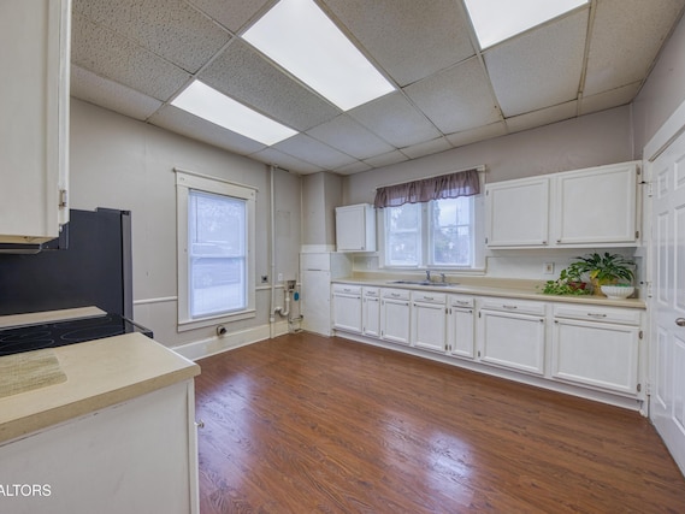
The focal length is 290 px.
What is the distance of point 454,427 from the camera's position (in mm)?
2184

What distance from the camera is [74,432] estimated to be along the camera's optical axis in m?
0.74

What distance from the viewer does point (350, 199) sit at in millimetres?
4963

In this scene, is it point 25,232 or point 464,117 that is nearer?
point 25,232

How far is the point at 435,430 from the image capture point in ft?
7.05

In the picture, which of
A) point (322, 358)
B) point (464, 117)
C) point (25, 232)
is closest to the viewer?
point (25, 232)

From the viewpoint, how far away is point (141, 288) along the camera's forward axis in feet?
9.65

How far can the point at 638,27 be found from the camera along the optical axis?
1.86 meters

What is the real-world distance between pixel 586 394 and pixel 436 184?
2683 millimetres

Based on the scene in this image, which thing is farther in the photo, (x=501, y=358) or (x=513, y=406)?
(x=501, y=358)

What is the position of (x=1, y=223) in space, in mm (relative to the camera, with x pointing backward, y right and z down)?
(-691, -880, -88)

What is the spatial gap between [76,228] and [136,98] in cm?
132

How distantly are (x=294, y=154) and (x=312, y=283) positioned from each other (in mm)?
2018

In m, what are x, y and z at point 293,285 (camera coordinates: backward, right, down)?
(-4.74, -0.84, 0.48)

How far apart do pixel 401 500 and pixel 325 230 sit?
3.64 m

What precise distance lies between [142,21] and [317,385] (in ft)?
10.1

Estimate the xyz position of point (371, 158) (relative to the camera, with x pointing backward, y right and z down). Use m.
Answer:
(-4.13, 0.40, -1.42)

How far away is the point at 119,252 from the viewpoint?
2.14m

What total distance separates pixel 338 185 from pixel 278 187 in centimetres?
107

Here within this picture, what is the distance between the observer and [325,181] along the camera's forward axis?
470 cm

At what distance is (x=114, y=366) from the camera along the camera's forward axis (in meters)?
0.97

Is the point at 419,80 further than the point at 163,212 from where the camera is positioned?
No

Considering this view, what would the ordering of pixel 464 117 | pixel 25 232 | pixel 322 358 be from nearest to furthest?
pixel 25 232
pixel 464 117
pixel 322 358
